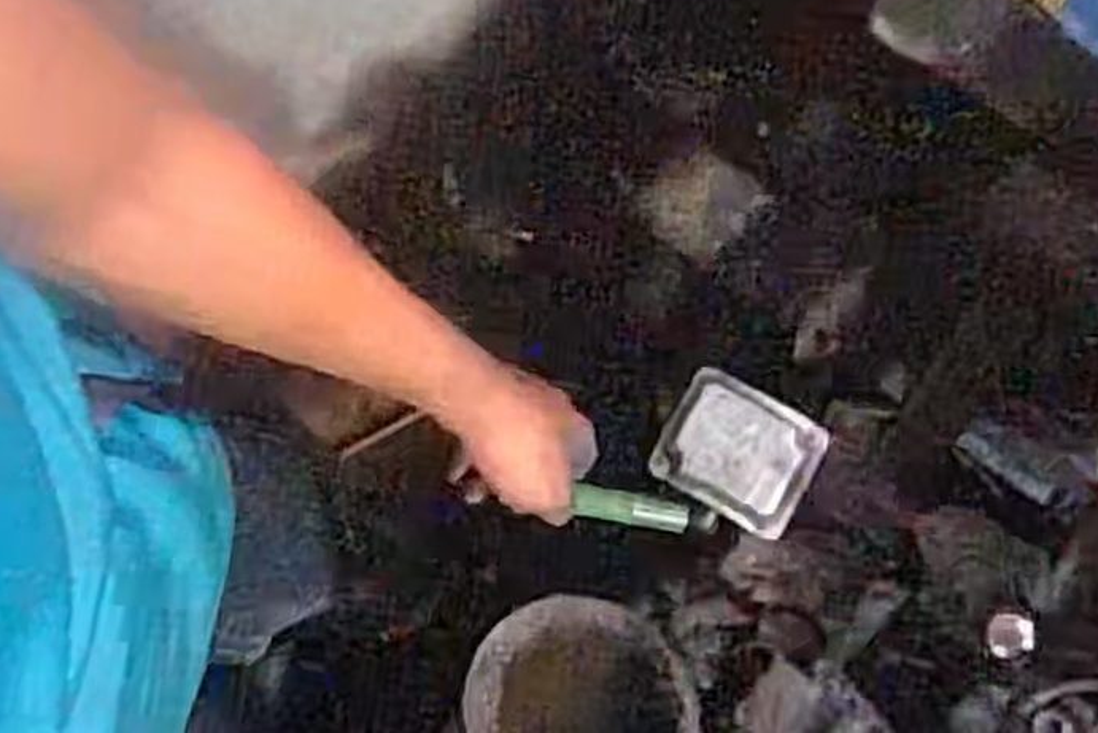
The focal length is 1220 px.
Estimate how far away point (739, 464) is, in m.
0.70
